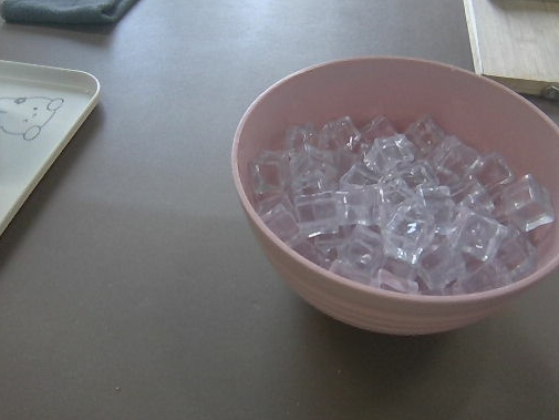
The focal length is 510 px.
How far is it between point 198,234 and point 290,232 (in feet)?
0.345

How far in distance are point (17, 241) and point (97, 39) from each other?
0.895 ft

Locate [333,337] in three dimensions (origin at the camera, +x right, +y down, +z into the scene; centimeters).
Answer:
(3.5, 8.1, 32.5)

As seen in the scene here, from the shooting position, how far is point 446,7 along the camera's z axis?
0.620m

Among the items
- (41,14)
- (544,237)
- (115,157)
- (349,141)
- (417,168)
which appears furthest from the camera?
(41,14)

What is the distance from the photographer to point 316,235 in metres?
0.307

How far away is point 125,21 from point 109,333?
1.275ft

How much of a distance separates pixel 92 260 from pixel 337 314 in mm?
184

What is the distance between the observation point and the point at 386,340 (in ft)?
1.065

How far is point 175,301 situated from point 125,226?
0.258 feet

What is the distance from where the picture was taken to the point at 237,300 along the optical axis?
342mm

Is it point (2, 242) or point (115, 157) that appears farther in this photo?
point (115, 157)

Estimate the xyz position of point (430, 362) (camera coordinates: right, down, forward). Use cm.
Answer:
(9.4, 9.5, 31.4)

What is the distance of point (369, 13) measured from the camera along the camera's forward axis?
60.6cm

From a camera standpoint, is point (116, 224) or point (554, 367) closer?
point (554, 367)

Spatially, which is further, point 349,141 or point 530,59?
point 530,59

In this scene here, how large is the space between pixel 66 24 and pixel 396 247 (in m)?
0.466

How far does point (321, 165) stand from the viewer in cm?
34.4

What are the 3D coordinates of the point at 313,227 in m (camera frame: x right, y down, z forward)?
(0.020, 0.010, 0.304)

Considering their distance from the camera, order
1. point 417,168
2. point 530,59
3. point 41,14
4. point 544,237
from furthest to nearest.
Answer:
point 41,14
point 530,59
point 417,168
point 544,237

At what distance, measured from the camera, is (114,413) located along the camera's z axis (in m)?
0.290

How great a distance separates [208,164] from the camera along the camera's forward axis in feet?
1.411

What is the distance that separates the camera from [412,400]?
29.8 cm
